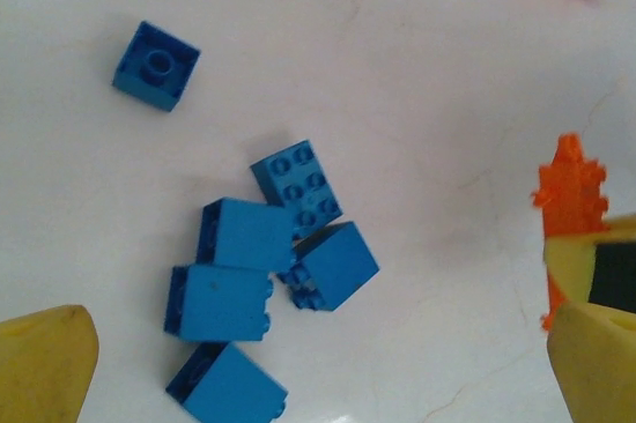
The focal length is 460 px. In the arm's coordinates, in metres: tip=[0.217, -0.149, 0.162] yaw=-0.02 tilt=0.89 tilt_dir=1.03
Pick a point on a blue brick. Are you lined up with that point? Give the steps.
Blue brick: at (157, 64)
Where the gripper would land if lowered vertically: (162, 310)
Offset right in the image ≈ -0.015 m
Offset up in the image ≈ 0.119 m
Image right, in the arm's axes = (cos(yaw), sin(yaw)) = (cos(-0.02), sin(-0.02)) = (1.000, -0.020)
Image up, in the arm's axes = (-sin(yaw), cos(yaw)) = (0.020, 1.000)
Move = offset right × image right + offset up × image up = -0.015 × (1.000, -0.020) + 0.119 × (0.020, 1.000) = (-0.013, 0.119) m
Goal = tip + move = (0.217, -0.149) + (-0.013, 0.119) = (0.204, -0.030) m
Distance to move = √((-0.013)² + 0.119²) = 0.120 m
Lined up (within 0.02 m)? 0.120 ≥ 0.02, so no
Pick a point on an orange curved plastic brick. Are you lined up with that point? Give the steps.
Orange curved plastic brick: at (569, 197)
Where the gripper would land if lowered vertically: (162, 310)
Offset right in the image ≈ 0.180 m
Offset up in the image ≈ 0.055 m
Image right, in the arm's axes = (cos(yaw), sin(yaw)) = (cos(-0.02), sin(-0.02)) = (1.000, -0.020)
Image up, in the arm's axes = (-sin(yaw), cos(yaw)) = (0.020, 1.000)
Move = offset right × image right + offset up × image up = 0.180 × (1.000, -0.020) + 0.055 × (0.020, 1.000) = (0.181, 0.051) m
Goal = tip + move = (0.217, -0.149) + (0.181, 0.051) = (0.398, -0.098) m
Distance to move = √(0.181² + 0.051²) = 0.188 m
Lined up (within 0.02 m)? 0.188 ≥ 0.02, so no
